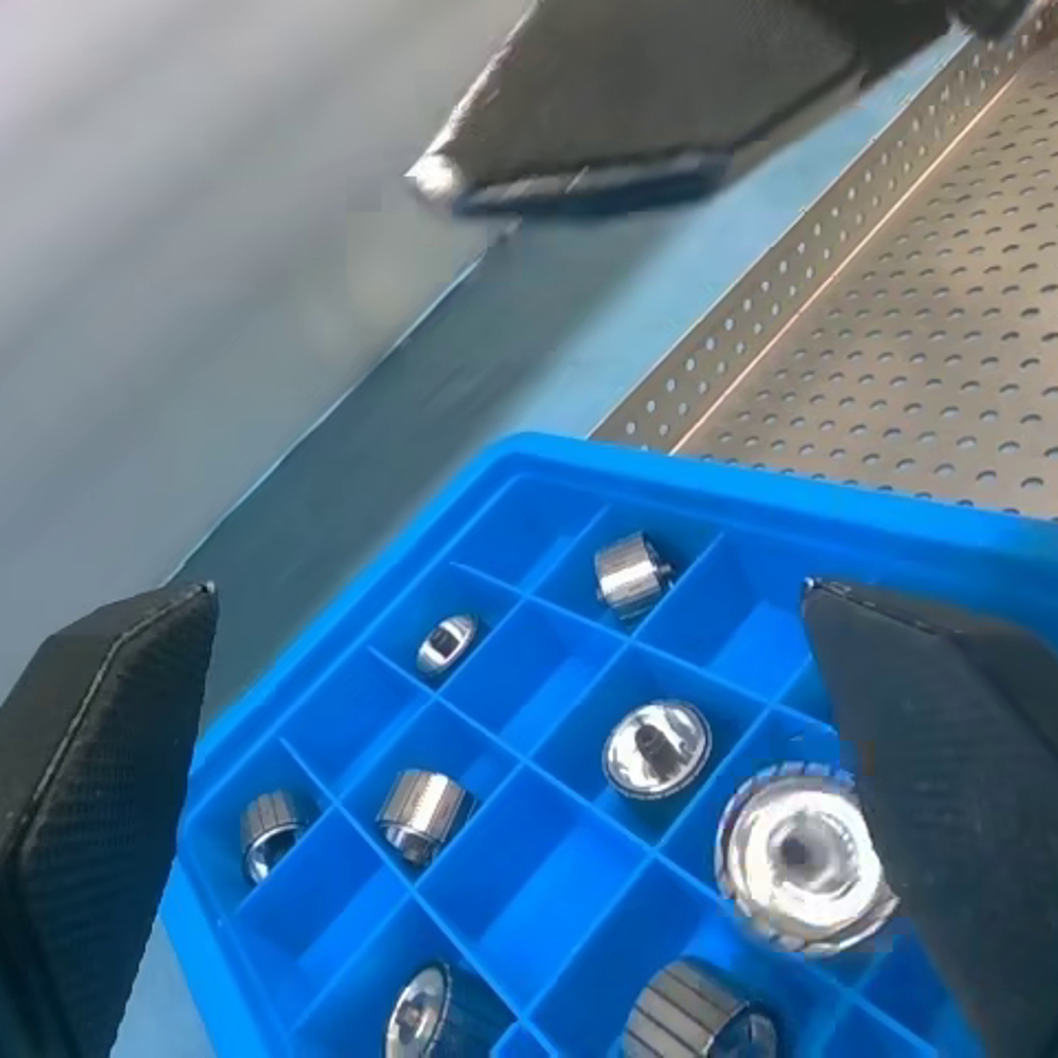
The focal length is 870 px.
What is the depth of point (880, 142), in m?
0.461
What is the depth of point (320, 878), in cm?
31.5
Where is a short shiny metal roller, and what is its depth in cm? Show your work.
Pixel: (796, 858)
Edge pixels: (764, 772), (830, 955)
Size in the image = sqrt((830 - 764)^2 + (955 - 772)^2) = 195 px
True size: about 4.7 cm
Distance from the camera = focal length * true size / size in the image = 870 * 4.7 / 195 = 21.0 cm
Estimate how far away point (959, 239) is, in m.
0.408
